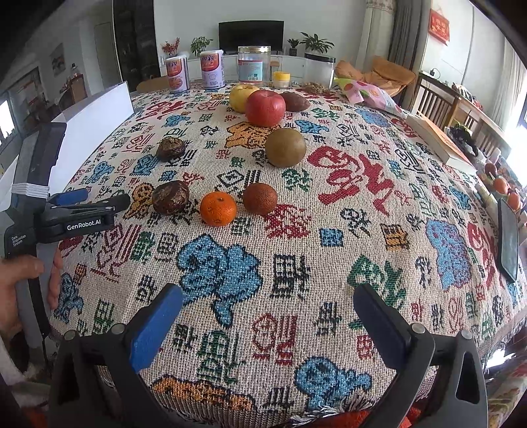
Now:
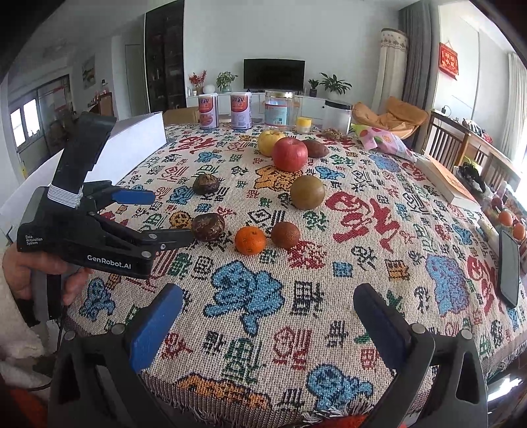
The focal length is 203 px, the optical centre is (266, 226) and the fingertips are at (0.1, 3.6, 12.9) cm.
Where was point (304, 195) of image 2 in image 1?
[281, 151]
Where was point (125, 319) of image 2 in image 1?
[94, 316]
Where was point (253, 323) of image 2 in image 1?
[226, 311]
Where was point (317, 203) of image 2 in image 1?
[297, 159]
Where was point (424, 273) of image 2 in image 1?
[424, 241]
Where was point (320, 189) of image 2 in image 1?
[300, 143]
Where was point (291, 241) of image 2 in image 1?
[266, 206]
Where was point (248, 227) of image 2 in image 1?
[215, 193]
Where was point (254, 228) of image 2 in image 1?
[221, 193]
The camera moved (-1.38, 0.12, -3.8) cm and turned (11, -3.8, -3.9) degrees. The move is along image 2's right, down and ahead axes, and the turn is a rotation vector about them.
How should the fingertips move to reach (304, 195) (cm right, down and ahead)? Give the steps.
In image 1: (281, 151)
Lens distortion: small
Corrected for the turn = (281, 151) rotated by (-11, 3.8, 3.9) degrees = (297, 194)
Shift in x = 297 − 304 = -7 px, too small to triangulate
Estimated depth ≈ 26.3 cm
Right of the camera = (x − centre x) × depth / focal length = (304 − 266) × 26.3 / 203 = 4.9 cm
Down from the camera = (y − centre y) × depth / focal length = (195 − 226) × 26.3 / 203 = -4.0 cm
Offset = (right, down, depth) − fingertips = (4.9, -4.0, 26.3) − (0.1, 3.6, 12.9) = (4.8, -7.6, 13.4) cm
Would the fingertips close on that exact spot? no
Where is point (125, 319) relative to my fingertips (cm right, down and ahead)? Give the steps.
In image 1: (94, 316)
Lens distortion: too large to triangulate
Estimated depth ≈ 15.2 cm
Right of the camera ≈ -14.1 cm
Down from the camera ≈ 9.3 cm
Offset = (right, down, depth) − fingertips = (-14.1, 9.3, 15.2) − (0.1, 3.6, 12.9) = (-14.2, 5.7, 2.3) cm
Would the fingertips close on that exact spot? no
